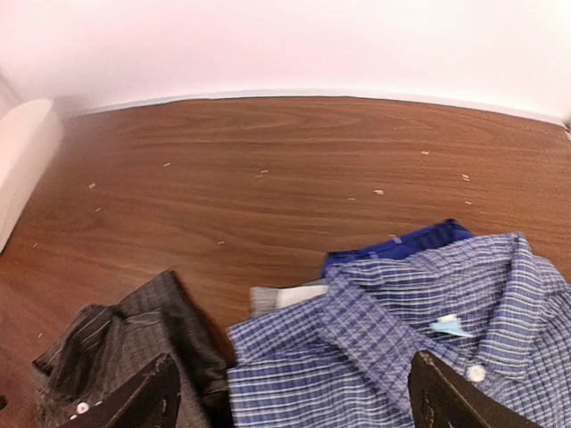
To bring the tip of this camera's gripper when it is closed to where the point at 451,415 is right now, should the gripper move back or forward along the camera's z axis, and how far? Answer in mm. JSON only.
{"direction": "back", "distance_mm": 31}

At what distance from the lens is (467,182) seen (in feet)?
1.04

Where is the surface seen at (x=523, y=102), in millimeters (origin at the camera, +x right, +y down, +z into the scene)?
(370, -173, 359)

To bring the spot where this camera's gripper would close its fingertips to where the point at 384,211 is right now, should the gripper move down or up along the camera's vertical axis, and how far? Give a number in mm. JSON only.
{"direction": "up", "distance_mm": 55}

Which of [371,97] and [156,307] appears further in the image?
[371,97]

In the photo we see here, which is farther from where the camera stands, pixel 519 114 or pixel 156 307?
pixel 519 114

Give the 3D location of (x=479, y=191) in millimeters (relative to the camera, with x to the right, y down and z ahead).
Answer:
(222, -25, 307)

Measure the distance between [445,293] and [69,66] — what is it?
2.232 ft

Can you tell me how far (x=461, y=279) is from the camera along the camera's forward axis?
7.43 inches

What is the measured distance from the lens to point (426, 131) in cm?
36.1

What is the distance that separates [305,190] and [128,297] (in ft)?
0.76

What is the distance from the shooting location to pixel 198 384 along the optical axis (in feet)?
0.68

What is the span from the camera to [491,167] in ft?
1.05

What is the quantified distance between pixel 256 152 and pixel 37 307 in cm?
38.3

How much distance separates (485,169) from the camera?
32.0 centimetres

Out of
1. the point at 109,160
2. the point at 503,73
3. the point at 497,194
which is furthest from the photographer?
the point at 109,160

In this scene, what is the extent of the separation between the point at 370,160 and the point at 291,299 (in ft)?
0.68

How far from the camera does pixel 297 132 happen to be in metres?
0.39

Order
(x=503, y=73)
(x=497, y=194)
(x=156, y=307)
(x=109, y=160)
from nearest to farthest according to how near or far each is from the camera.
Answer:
(x=156, y=307) < (x=497, y=194) < (x=503, y=73) < (x=109, y=160)

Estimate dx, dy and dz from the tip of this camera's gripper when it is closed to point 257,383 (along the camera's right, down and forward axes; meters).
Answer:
(-0.021, 0.045, 0.064)

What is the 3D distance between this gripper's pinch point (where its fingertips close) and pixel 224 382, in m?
0.15

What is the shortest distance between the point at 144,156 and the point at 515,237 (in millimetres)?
461

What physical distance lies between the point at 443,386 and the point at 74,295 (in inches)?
15.97

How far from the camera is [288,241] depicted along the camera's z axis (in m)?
0.31

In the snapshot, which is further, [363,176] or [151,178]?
[151,178]

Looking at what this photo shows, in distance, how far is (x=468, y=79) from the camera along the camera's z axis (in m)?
0.36

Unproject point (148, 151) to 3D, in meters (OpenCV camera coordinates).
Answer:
(-0.211, -0.091, 0.412)
